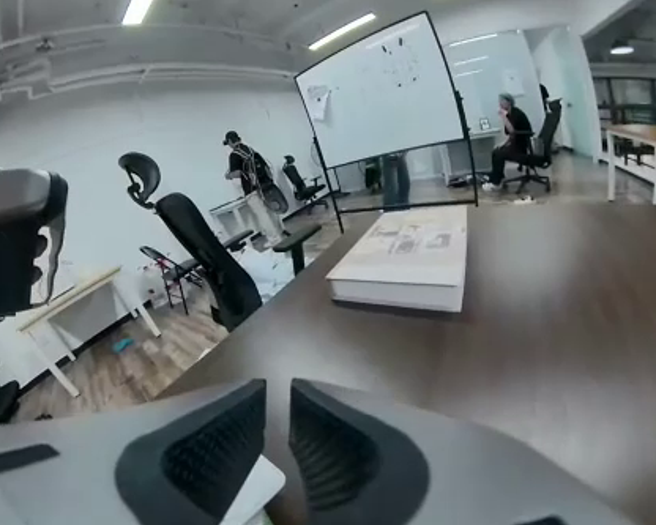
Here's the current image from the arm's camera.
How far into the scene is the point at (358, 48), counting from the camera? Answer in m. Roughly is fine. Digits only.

1.45

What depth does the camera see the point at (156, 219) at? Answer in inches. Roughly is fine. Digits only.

98

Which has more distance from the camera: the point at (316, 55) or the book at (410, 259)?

point at (316, 55)

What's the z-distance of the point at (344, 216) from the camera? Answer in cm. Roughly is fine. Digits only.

362

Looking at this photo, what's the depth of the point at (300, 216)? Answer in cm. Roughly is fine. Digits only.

452

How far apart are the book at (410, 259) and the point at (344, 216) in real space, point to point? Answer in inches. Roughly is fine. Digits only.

133

